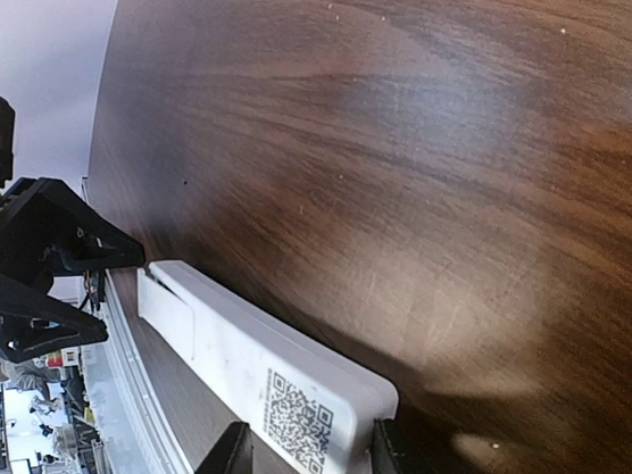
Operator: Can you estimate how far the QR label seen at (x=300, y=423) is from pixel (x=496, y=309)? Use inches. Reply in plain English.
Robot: Pixel (x=496, y=309) and the QR label seen at (x=300, y=423) sit about 2.4 in from each other.
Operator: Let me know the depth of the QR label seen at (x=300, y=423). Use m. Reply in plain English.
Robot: The QR label seen at (x=300, y=423) lies at roughly 0.101 m from the camera.
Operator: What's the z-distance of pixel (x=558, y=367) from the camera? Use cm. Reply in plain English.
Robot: Measured from the camera, pixel (x=558, y=367) is 6.7 cm away.
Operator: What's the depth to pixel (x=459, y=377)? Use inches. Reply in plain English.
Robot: The depth of pixel (x=459, y=377) is 3.4 in.
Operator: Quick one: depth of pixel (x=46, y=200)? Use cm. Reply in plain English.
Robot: Pixel (x=46, y=200) appears at a camera distance of 19.5 cm.
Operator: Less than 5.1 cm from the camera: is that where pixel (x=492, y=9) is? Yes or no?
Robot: no
